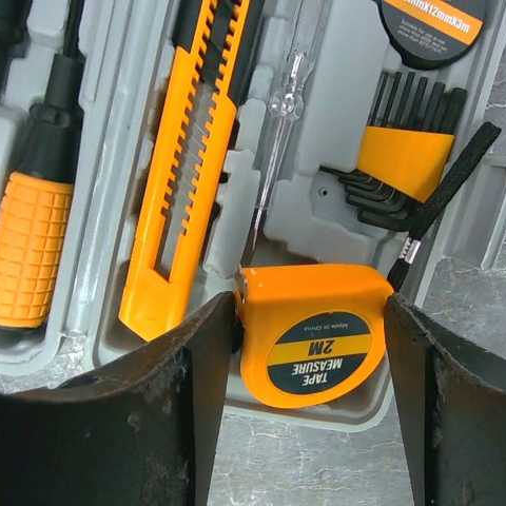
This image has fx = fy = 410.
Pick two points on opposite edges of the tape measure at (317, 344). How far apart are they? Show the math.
True size ≈ 5.2 cm
Edge pixels: (313, 265), (320, 403)
Size in pixels = √((320 - 313)² + (403 - 265)²) = 138 px
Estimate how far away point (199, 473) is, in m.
0.100
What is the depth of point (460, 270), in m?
0.194
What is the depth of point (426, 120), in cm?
16.1
